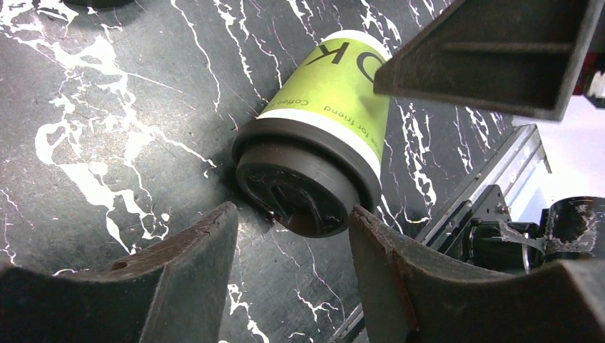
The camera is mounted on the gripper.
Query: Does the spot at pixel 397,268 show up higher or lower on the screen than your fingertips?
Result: In the photo, the spot at pixel 397,268 appears lower than the fingertips.
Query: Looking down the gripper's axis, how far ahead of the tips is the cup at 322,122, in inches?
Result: Approximately 1.4 in.
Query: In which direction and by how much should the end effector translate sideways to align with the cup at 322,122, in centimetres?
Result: Estimate: 1.5 cm right.
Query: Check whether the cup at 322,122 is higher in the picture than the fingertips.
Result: Yes.
